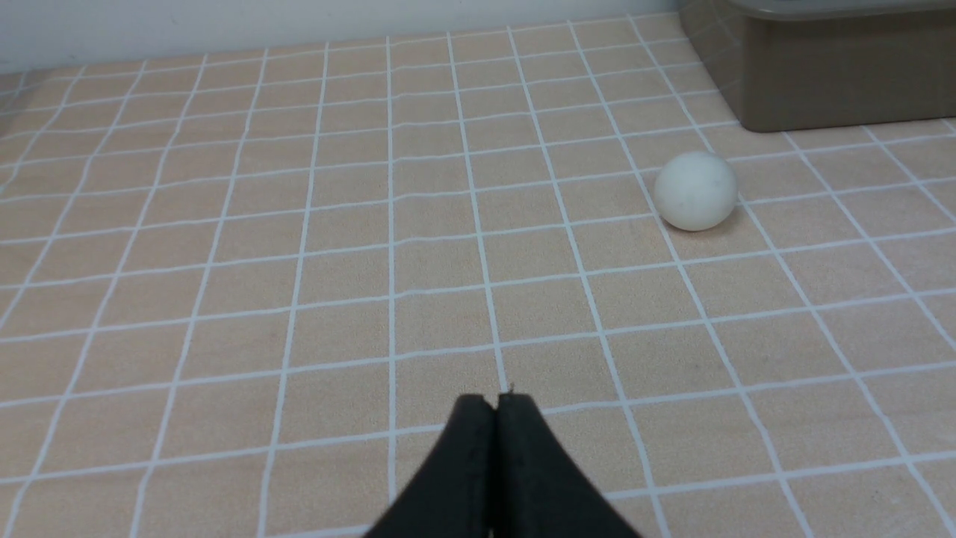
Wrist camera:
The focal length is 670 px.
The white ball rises 0.04 m from the work surface.
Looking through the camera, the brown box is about 0.37 m away.
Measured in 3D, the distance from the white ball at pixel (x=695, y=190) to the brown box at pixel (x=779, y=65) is 0.10 m.
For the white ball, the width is 0.04 m.
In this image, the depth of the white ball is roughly 0.33 m.
